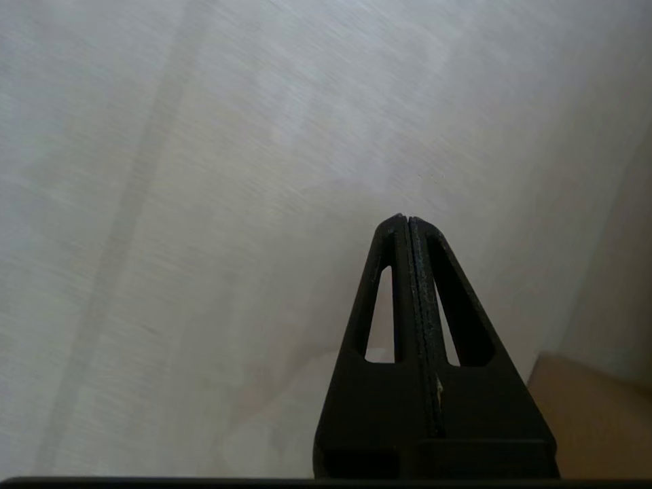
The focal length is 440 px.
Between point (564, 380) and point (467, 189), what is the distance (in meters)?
0.080

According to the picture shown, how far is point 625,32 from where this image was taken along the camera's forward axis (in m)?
0.149

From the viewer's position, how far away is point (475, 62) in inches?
6.00

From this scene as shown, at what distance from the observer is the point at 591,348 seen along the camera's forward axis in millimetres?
165

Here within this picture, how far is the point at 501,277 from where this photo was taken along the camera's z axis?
165 mm

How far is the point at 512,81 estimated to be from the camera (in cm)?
15.3

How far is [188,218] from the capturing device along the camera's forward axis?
0.166 m

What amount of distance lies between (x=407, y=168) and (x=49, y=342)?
0.147 m

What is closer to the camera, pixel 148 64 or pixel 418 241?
pixel 418 241

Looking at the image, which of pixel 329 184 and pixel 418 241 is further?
pixel 329 184

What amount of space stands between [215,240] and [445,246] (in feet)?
0.291

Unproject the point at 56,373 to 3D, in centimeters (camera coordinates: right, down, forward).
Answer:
(-10.0, 4.8, 17.4)

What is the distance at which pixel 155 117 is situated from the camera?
6.34 inches

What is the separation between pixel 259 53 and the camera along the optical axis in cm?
15.6

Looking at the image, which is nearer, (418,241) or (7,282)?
(418,241)

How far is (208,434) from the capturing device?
176mm

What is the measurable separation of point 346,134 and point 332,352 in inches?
3.23

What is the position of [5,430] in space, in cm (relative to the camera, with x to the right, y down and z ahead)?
(-11.9, 7.0, 17.7)

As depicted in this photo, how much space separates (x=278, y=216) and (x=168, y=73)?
62 mm

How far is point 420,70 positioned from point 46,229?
145 mm

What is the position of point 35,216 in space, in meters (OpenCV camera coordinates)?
(-0.103, -0.010, 0.167)
